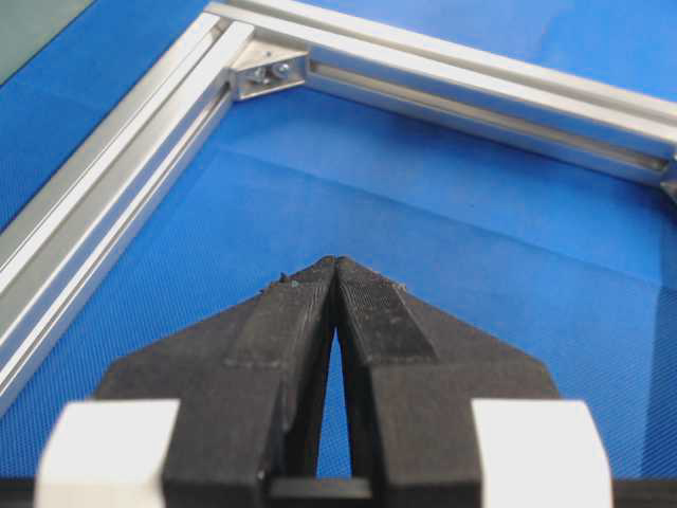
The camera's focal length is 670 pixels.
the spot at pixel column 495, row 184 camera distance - 12.6 in
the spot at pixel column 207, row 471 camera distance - 2.4 in
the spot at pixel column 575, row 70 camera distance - 15.1 in
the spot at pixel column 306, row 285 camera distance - 4.9 in
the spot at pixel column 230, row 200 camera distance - 12.0 in
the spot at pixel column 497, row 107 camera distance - 12.9 in
